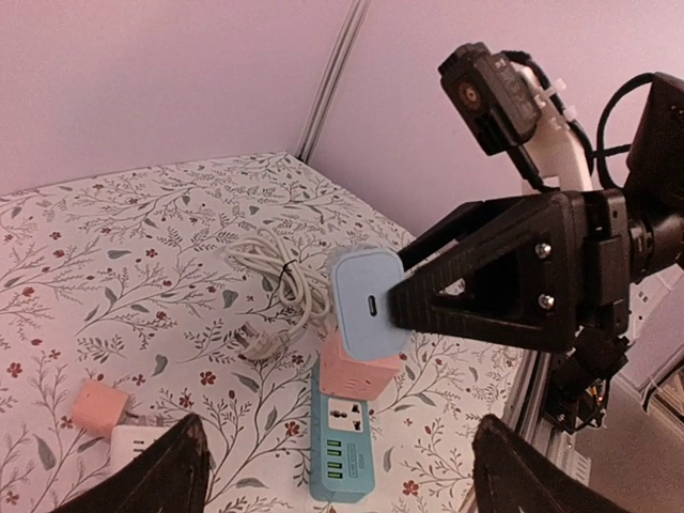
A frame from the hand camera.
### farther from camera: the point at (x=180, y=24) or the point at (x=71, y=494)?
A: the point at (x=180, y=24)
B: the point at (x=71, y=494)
A

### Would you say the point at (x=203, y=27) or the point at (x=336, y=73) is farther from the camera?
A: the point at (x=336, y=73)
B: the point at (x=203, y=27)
A

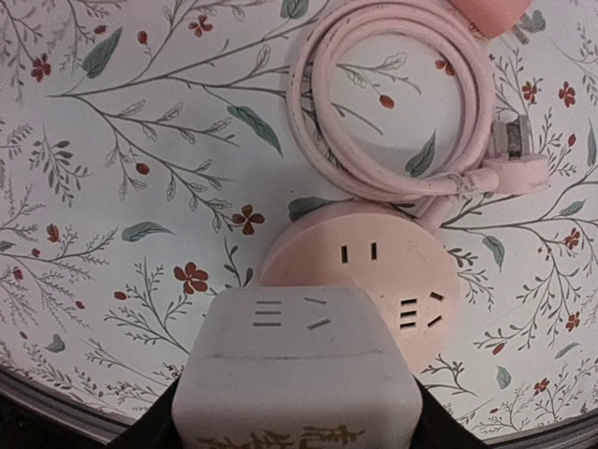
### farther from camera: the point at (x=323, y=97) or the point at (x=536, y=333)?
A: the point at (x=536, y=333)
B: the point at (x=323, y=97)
A

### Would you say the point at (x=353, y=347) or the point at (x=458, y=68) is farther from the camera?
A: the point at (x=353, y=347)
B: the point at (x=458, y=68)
B

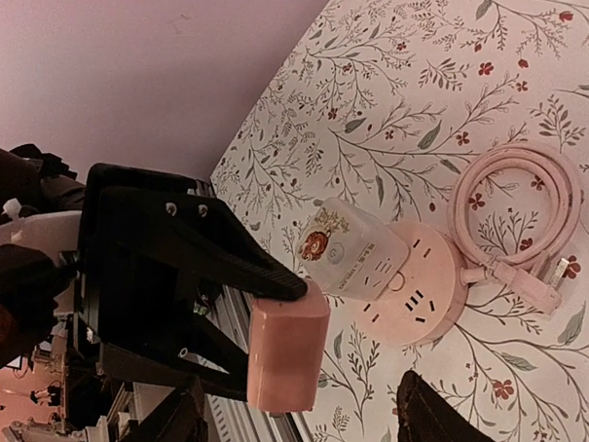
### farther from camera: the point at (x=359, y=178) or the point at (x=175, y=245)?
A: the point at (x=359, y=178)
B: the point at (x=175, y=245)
A

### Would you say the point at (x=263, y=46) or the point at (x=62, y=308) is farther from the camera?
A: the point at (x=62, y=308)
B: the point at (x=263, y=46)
B

